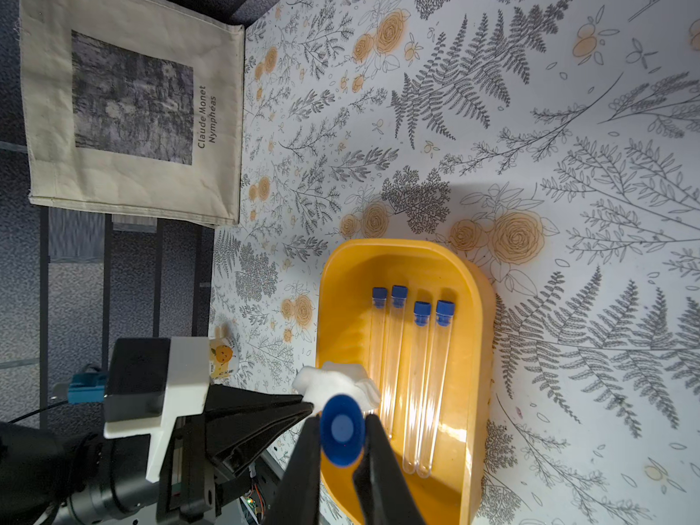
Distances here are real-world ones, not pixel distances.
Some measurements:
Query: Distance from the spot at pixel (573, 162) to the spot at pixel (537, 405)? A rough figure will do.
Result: Approximately 171 mm.
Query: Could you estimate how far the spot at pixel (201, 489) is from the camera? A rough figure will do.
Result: Approximately 174 mm.
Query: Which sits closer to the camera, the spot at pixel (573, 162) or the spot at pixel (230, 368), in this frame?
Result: The spot at pixel (573, 162).
